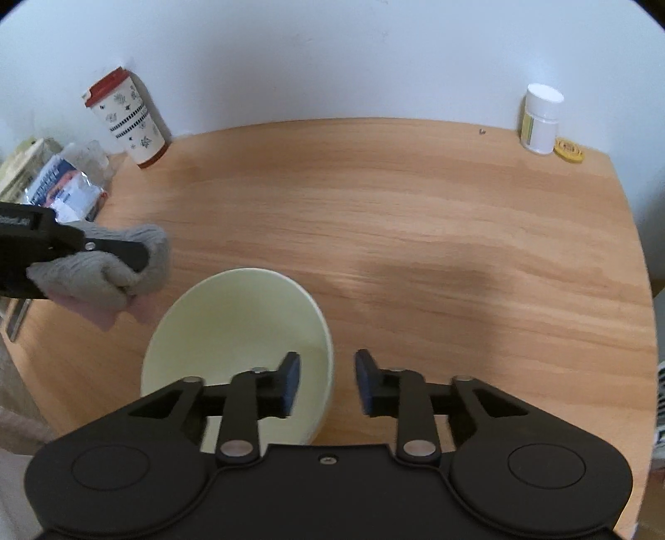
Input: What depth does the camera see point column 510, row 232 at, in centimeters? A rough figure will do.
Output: 21 cm
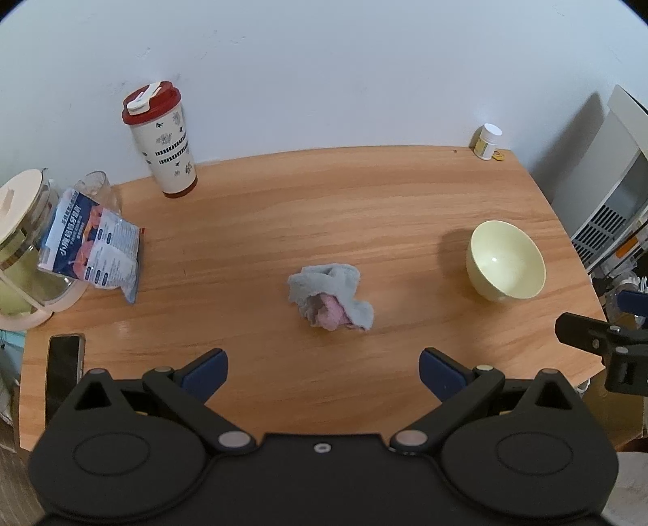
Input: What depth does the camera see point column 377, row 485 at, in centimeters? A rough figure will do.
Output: 5 cm
